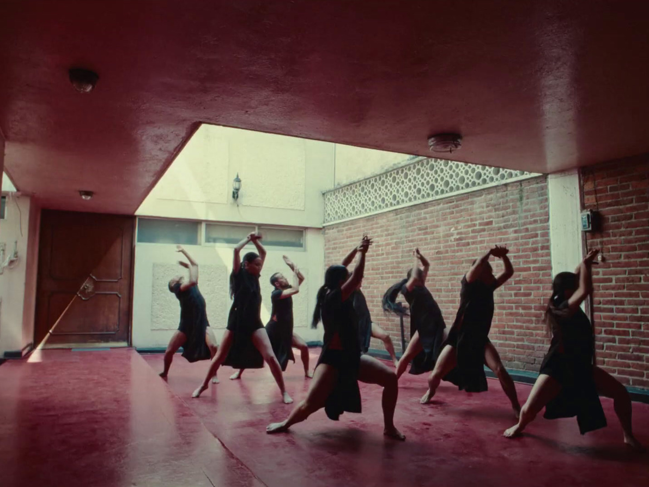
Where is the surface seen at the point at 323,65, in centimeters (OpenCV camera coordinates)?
(-1, -116, 340)

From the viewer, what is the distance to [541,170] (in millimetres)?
6175

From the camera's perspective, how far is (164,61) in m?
3.35

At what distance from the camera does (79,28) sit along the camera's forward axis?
2.94 meters

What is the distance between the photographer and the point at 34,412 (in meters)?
4.34

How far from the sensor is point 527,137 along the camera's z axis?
4.92 m

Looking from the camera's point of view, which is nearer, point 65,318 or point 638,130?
point 638,130

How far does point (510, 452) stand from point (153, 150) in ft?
14.1

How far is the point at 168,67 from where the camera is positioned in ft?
11.3

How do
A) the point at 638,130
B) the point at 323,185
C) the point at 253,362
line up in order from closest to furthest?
1. the point at 638,130
2. the point at 253,362
3. the point at 323,185

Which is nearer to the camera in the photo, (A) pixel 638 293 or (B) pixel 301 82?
(B) pixel 301 82

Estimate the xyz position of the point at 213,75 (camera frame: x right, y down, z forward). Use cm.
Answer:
(-76, -115, 358)

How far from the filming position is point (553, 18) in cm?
280

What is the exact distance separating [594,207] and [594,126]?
1.46m

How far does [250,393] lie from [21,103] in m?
3.42

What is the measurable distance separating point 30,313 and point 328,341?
277 inches

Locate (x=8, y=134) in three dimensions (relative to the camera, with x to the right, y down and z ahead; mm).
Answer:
(-2989, -1027, 4982)

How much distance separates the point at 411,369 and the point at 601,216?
8.80 feet

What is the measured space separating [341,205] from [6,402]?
6994 mm

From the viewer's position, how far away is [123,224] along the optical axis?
985 cm

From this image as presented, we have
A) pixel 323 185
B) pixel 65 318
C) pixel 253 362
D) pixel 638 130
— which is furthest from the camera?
pixel 323 185

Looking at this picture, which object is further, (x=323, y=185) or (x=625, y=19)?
(x=323, y=185)

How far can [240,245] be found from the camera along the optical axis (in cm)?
529
